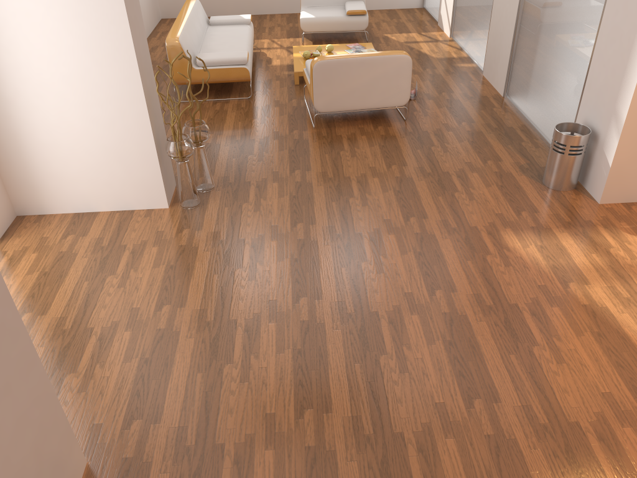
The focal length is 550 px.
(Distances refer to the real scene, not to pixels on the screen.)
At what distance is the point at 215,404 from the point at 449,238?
1907 millimetres

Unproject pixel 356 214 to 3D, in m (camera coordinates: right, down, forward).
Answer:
(0.28, -0.18, 3.98)

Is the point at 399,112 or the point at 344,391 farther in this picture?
the point at 399,112

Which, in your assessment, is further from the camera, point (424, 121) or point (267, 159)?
point (424, 121)

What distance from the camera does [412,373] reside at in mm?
2762

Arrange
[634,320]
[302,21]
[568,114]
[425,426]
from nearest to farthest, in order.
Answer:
[425,426]
[634,320]
[568,114]
[302,21]

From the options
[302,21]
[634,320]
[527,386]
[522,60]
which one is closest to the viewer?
[527,386]

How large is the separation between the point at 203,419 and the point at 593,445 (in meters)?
1.75

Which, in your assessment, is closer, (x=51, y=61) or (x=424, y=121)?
(x=51, y=61)

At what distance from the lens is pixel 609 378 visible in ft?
8.86

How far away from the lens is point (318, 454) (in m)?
2.41

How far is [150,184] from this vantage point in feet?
13.1

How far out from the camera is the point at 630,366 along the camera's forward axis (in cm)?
276

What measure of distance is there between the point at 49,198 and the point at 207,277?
1.50 meters

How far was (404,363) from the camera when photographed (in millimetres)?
2814

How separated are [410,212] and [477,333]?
48.9 inches

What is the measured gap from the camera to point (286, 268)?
3485mm

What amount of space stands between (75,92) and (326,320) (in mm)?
2208

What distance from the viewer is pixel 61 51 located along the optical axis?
3.44 meters

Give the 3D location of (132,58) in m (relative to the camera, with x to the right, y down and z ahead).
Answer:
(-1.18, -1.14, 3.48)

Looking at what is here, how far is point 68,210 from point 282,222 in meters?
1.61

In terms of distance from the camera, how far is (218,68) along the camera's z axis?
18.7 feet

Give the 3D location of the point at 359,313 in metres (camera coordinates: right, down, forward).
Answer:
(0.23, 0.42, 3.12)
